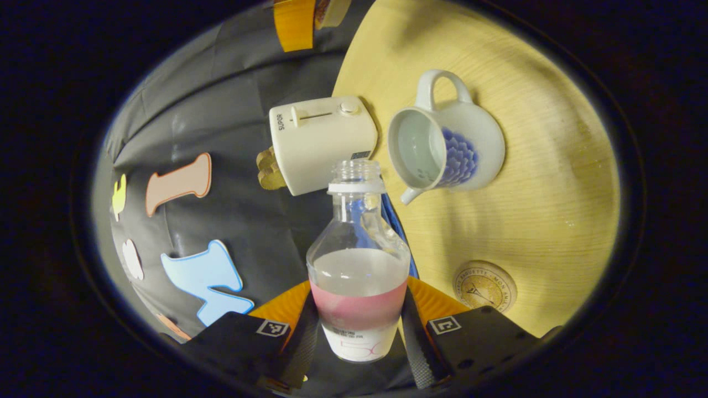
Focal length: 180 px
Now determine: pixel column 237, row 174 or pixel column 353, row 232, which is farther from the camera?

pixel column 237, row 174

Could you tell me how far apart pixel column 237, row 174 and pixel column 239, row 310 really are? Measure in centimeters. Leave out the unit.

45.3

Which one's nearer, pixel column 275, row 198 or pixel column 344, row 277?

pixel column 344, row 277

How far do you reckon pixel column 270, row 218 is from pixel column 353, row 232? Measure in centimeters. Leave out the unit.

38.6

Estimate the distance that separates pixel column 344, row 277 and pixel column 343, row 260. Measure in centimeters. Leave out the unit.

1.0

